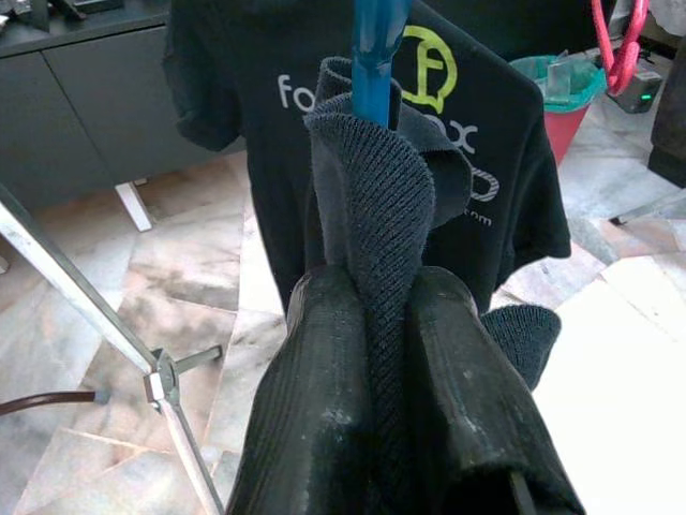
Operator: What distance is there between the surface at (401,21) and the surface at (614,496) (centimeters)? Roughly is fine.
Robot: approx 89 centimeters
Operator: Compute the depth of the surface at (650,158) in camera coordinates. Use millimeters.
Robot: Looks like 1232 millimeters.
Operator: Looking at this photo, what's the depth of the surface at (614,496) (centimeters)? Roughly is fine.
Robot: Approximately 71 centimeters.
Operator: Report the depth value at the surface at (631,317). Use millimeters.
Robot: Maybe 928 millimeters.
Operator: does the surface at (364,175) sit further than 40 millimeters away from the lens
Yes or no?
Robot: Yes.
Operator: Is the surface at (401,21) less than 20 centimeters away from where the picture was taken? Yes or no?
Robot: Yes.
